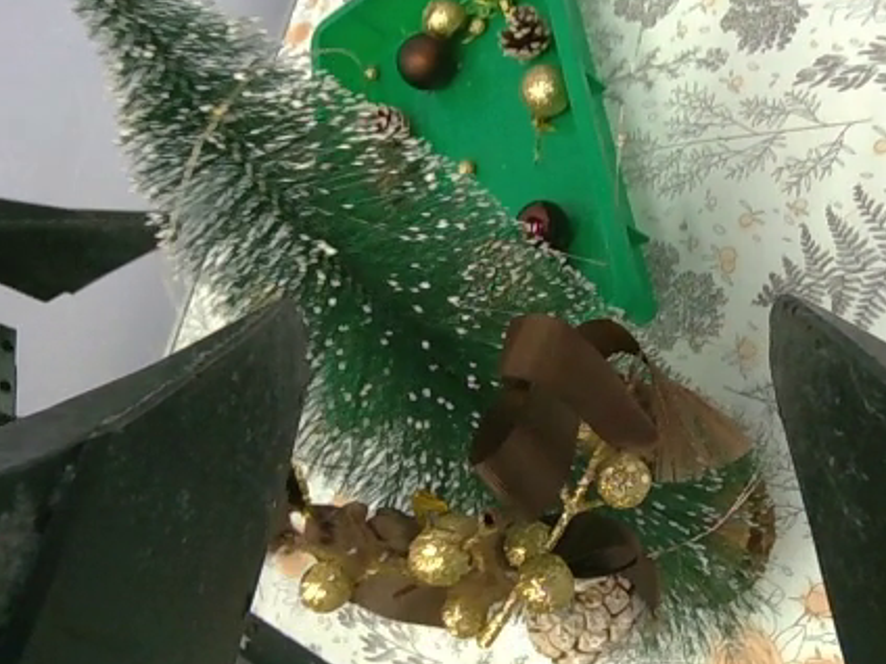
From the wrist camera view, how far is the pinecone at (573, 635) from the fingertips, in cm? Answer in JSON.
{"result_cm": 13.1}
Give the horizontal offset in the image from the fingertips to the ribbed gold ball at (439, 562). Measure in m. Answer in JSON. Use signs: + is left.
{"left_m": 0.022}
